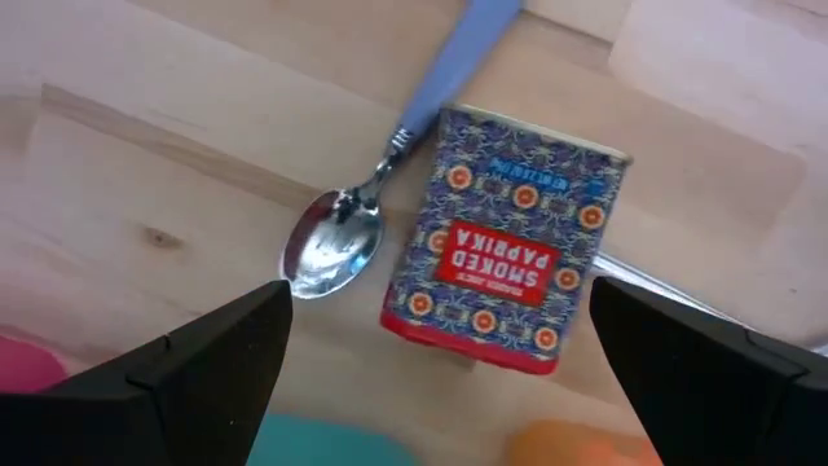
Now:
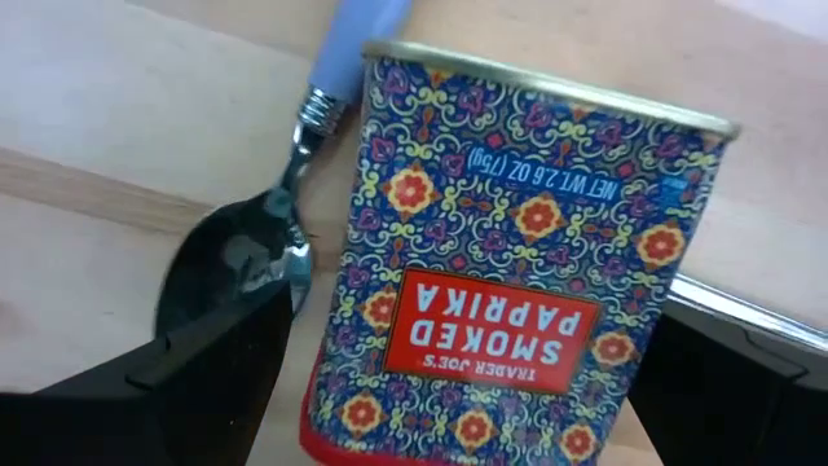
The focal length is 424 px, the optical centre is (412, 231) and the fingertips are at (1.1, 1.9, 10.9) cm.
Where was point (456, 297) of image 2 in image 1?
[479, 239]
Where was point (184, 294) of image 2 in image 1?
[302, 243]
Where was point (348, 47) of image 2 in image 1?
[425, 104]
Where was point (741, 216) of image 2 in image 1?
[652, 220]
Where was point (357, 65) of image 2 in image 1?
[430, 114]
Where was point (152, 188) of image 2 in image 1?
[291, 178]
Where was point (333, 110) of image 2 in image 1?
[410, 140]
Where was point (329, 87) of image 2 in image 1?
[410, 126]
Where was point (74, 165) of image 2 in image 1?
[253, 162]
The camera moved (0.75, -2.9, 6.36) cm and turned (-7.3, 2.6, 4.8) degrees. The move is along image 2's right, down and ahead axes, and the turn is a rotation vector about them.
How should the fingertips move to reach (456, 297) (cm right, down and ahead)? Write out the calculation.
Match in image 1: (479, 239)
Lens distortion: small
Without the rotation = (479, 239) rotated by (7.3, -2.6, -4.8) degrees = (458, 180)
Disparity in y = 180 - 297 = -117 px
Pixels from centre = 180 - 231 = -51 px
Depth = (focal length × move down - pixels from centre × move ahead) / disparity = (424 × (-2.9) - (-51) × 6.36) / (-117) = (-1229.6 - (-324.36)) / (-117) = -905.24 / (-117) = 7.7 cm
Right of the camera = (x - centre x) × depth / focal length = (456 - 412) × 7.7 / 424 = 0.8 cm
Down from the camera = (y - centre y) × depth / focal length = (297 - 231) × 7.7 / 424 = 1.2 cm
Offset = (right, down, depth) - fingertips = (0.8, 1.2, 7.7) - (1.1, 1.9, 10.9) = (-0.3, -0.7, -3.2) cm
If I closed now, would that point be between the fingertips? maybe
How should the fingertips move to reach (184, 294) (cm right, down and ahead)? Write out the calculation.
Match in image 1: (302, 243)
Lens distortion: small
Without the rotation = (302, 243) rotated by (7.3, -2.6, -4.8) degrees = (280, 199)
Disparity in x = 280 - 184 = 96 px
Pixels from centre = 280 - 412 = -132 px
Depth = (focal length × move right - pixels from centre × move ahead) / disparity = (424 × 0.75 - (-132) × 6.36) / 96 = (318 - (-839.52)) / 96 = 1157.52 / 96 = 12.1 cm
Right of the camera = (x - centre x) × depth / focal length = (184 - 412) × 12.1 / 424 = -6.5 cm
Down from the camera = (y - centre y) × depth / focal length = (294 - 231) × 12.1 / 424 = 1.8 cm
Offset = (right, down, depth) - fingertips = (-6.5, 1.8, 12.1) - (1.1, 1.9, 10.9) = (-7.6, -0.1, 1.2) cm
If I closed now, would that point be between the fingertips? no
